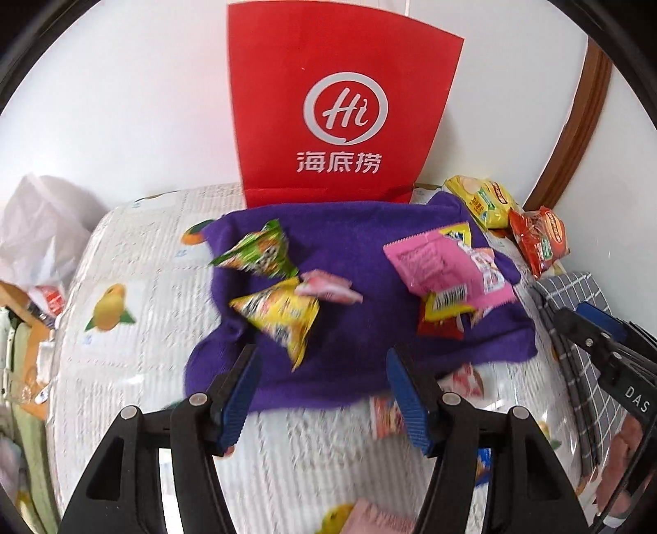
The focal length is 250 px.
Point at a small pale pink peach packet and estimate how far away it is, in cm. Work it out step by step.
Location: (328, 285)
Edges: (302, 281), (359, 293)
Span in pixels = sqrt((359 - 302)^2 + (293 - 281)^2) = 58 px
Real span ≈ 4.9 cm
Depth = focal length * real span / span in pixels = 250 * 4.9 / 58 = 21.1 cm
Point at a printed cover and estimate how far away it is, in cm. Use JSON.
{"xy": [135, 295], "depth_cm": 23.5}
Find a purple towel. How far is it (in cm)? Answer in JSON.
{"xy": [361, 230], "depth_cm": 31.1}
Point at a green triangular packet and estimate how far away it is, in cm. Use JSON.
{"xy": [256, 250], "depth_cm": 21.4}
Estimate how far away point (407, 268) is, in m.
0.252
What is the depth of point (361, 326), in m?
0.241
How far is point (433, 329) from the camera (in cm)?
24.0
